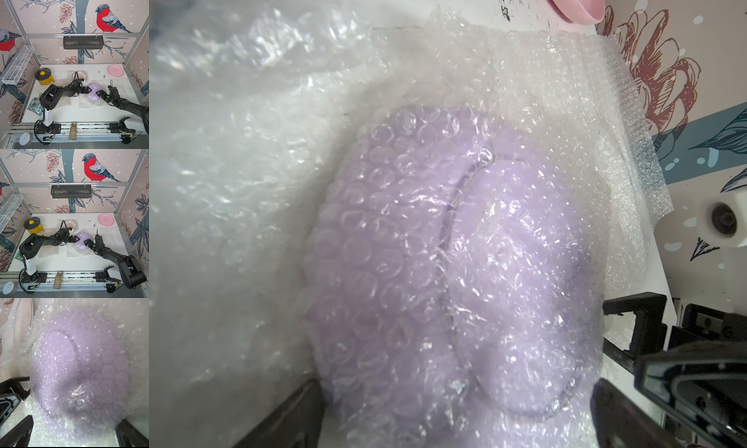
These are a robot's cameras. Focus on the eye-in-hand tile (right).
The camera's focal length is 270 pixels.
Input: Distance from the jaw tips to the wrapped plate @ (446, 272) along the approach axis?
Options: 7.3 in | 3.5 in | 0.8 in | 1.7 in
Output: 0.8 in
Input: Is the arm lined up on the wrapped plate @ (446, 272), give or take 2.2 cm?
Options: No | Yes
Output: No
